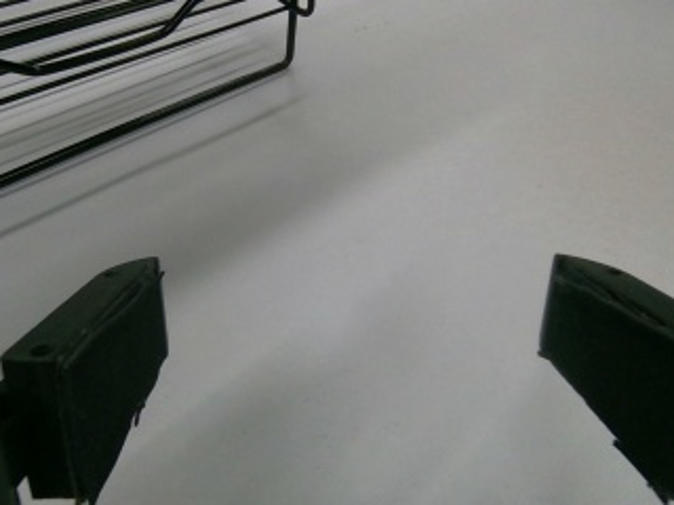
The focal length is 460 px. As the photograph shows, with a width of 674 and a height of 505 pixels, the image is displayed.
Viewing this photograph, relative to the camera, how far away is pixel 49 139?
19.1 centimetres

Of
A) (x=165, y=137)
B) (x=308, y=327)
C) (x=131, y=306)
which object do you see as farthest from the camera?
(x=165, y=137)

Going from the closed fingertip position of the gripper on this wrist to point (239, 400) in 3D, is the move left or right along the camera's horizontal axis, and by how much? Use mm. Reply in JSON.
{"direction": "left", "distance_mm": 30}

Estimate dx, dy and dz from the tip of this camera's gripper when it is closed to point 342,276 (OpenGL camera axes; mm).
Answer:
(0, -1, -48)

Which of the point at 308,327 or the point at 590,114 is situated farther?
the point at 590,114

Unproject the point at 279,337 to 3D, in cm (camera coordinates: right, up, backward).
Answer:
(-1.9, -2.7, -14.5)

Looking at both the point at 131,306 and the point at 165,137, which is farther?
the point at 165,137

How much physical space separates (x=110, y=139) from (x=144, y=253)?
0.068m

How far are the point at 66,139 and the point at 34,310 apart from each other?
8.7 centimetres

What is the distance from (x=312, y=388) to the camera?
13.6 centimetres

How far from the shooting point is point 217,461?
12.0cm

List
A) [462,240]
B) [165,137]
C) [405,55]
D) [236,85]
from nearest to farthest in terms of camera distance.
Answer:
[462,240] < [165,137] < [236,85] < [405,55]

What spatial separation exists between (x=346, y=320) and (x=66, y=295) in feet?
0.304

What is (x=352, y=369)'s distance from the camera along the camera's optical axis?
141 mm

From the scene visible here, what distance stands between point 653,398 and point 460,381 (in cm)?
7.3

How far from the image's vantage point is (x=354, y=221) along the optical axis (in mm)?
179

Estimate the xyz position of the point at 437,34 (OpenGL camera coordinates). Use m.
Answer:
(0.060, 0.131, -0.279)

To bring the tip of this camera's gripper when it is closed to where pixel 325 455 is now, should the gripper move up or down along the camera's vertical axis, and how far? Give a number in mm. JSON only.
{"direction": "down", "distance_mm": 48}

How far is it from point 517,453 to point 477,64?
0.688 ft

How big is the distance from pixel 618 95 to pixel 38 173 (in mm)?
286

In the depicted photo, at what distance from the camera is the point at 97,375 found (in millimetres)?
64

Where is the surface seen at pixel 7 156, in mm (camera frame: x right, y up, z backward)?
(-138, 40, -182)

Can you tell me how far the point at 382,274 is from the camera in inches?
6.47

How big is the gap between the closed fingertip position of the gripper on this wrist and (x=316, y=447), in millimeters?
48

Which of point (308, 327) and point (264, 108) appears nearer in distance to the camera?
point (308, 327)

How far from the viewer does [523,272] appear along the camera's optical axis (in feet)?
0.562

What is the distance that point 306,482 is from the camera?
0.120m
